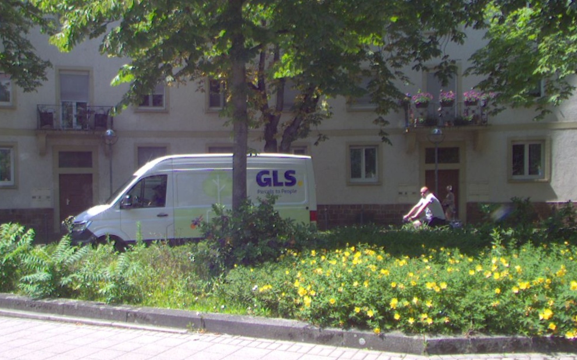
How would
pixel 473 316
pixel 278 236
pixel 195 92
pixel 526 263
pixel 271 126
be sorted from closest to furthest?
pixel 473 316, pixel 526 263, pixel 278 236, pixel 271 126, pixel 195 92

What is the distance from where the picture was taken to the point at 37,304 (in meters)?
6.77

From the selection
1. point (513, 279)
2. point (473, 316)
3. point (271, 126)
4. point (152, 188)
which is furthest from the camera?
point (271, 126)

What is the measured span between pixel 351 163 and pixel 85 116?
37.2 ft

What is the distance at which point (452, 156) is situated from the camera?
25450 millimetres

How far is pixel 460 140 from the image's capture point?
82.7 ft

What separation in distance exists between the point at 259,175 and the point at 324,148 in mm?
11965

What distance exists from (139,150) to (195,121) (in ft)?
8.67

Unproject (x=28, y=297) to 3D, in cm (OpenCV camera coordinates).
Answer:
(-345, 150, 708)

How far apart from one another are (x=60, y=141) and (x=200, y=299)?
17.2m

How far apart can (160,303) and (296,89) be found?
48.5 ft

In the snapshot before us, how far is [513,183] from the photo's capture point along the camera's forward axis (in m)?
25.0

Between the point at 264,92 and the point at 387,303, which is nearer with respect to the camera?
the point at 387,303

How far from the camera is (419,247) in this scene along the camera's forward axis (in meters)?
9.04

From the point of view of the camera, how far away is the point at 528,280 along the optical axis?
565cm

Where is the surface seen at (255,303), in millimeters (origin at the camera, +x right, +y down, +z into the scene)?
(-356, 1275, 6084)

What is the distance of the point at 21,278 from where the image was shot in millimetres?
7579

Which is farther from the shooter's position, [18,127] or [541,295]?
[18,127]

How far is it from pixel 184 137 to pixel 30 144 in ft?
20.7

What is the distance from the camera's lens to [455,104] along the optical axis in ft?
83.4

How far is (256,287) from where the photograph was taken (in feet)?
20.2

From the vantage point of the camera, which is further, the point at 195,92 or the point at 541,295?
the point at 195,92

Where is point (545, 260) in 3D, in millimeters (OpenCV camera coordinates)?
(2819, 878, 6959)
